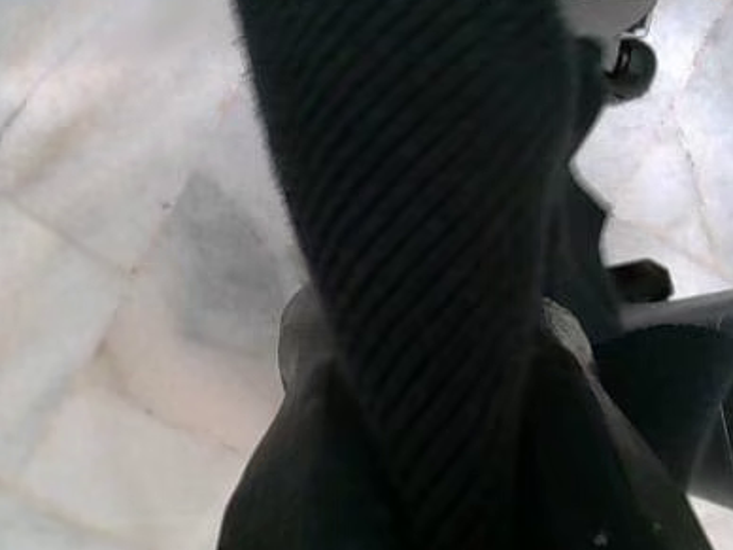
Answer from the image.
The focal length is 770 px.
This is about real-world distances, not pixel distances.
Query: The spot at [38, 490] to the spot at [255, 216], how far?
Result: 14.8 in.
Query: Determine whether the spot at [255, 216] is positioned at a distance of less than 20 in from the camera.
Result: No.
Query: Give the depth of the spot at [131, 165] relative to the camera.
Result: 31.3 in.
